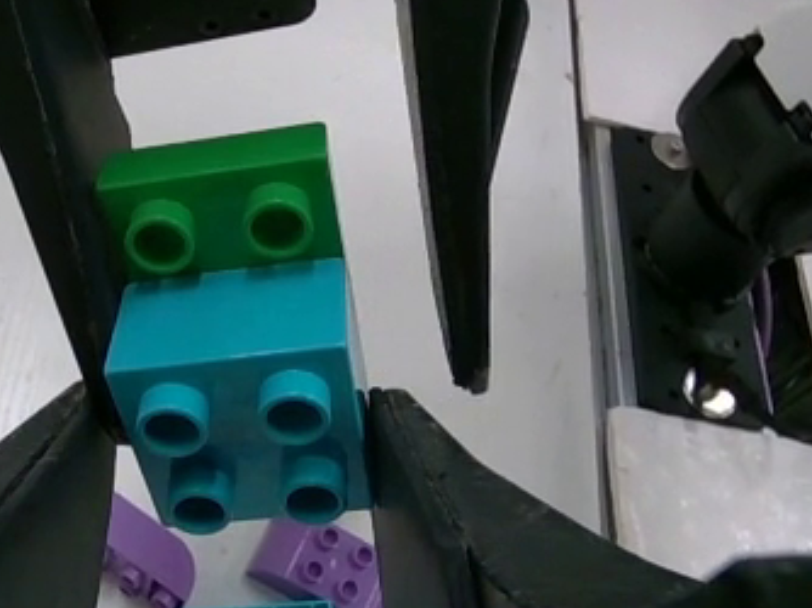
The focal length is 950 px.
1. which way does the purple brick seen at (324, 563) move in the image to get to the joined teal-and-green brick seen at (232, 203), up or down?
up
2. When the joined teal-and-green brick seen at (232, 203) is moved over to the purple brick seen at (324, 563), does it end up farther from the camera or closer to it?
farther
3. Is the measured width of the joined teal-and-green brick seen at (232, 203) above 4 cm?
No
